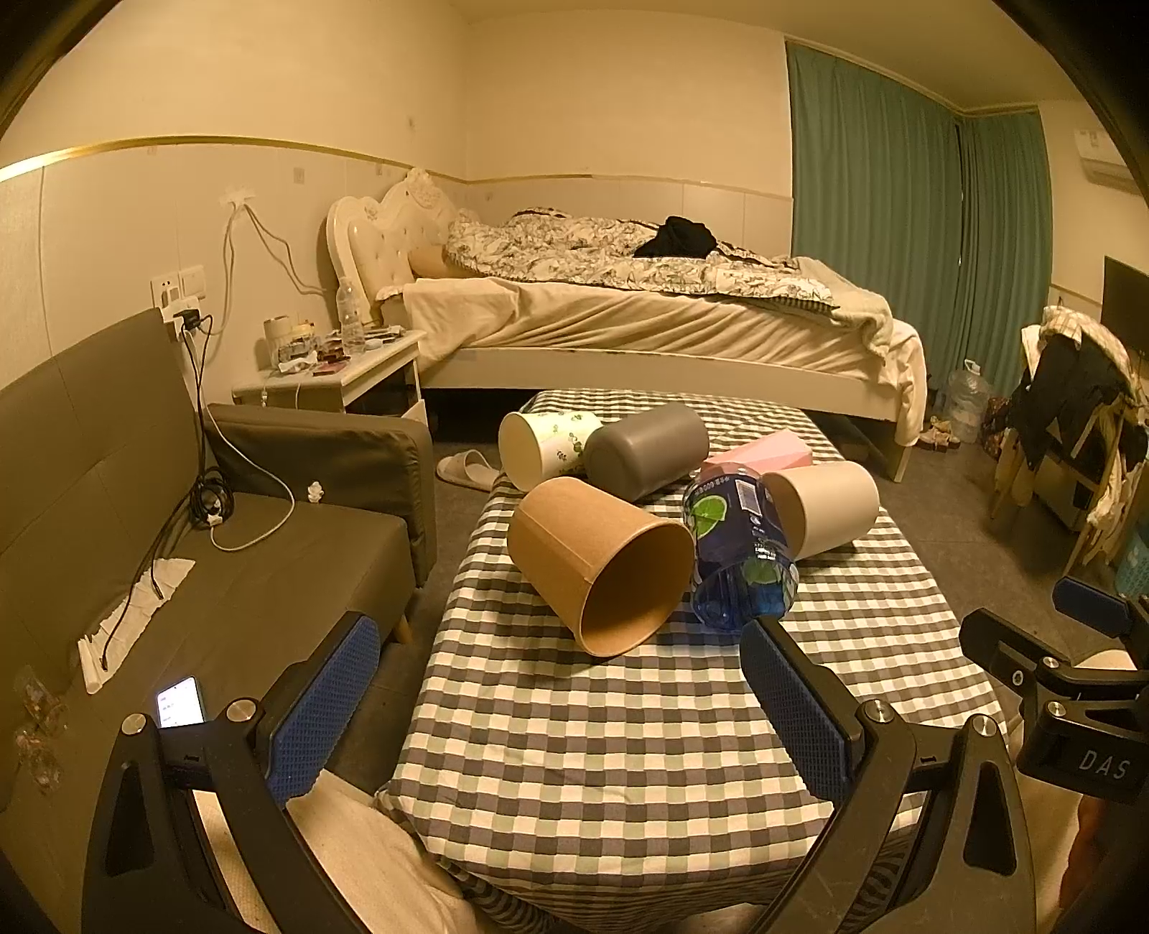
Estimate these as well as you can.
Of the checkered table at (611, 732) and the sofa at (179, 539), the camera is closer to the checkered table.
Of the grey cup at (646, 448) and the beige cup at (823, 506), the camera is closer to the beige cup.
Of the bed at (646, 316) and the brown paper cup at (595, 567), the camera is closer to the brown paper cup.
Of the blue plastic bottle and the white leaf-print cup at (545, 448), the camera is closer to the blue plastic bottle.
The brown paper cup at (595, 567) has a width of 7.4cm.
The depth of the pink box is 34.5cm.
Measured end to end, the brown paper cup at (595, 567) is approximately 11.5cm.
